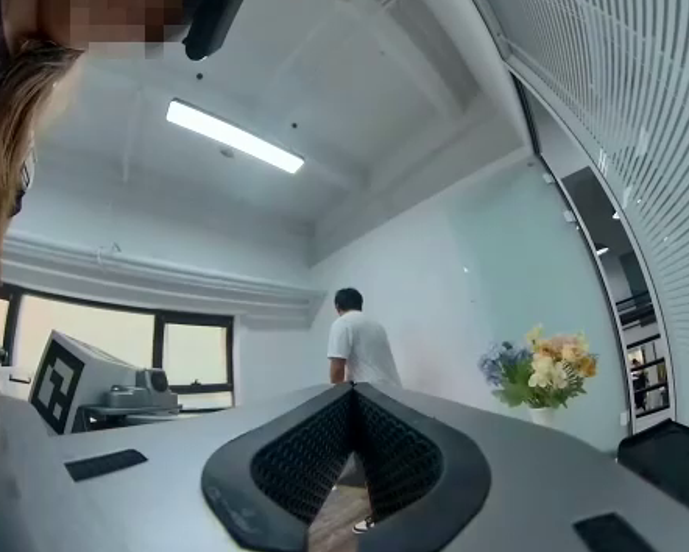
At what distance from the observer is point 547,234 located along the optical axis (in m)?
1.354

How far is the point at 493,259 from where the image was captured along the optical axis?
1654 mm

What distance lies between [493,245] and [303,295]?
231.2 cm

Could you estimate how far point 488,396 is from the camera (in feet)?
4.925

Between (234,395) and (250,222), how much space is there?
226.9 centimetres

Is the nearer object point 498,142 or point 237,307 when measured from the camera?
point 498,142

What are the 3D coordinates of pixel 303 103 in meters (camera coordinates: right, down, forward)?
(-0.439, -1.757, 2.045)

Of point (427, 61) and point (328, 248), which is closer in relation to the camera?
point (427, 61)

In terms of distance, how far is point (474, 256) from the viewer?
1781mm

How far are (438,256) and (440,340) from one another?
29.87 inches

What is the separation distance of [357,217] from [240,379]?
2462 millimetres

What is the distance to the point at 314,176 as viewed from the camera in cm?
293.4

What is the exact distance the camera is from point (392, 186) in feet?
8.794

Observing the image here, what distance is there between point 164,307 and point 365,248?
2393 mm

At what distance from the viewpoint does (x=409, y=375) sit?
2.067 m

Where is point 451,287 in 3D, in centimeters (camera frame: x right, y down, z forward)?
(92.4, 10.7, 191.7)

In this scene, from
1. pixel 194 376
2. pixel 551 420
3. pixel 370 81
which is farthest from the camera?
pixel 194 376

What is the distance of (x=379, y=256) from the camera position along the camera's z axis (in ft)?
8.543

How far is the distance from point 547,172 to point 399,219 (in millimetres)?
1494

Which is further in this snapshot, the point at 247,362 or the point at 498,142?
the point at 247,362

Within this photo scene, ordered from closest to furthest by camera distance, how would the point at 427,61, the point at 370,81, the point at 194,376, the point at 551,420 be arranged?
the point at 551,420
the point at 427,61
the point at 370,81
the point at 194,376

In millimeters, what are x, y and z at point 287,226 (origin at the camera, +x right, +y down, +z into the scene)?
(-886, -758, 3538)

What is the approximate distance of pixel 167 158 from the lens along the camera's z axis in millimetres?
2193
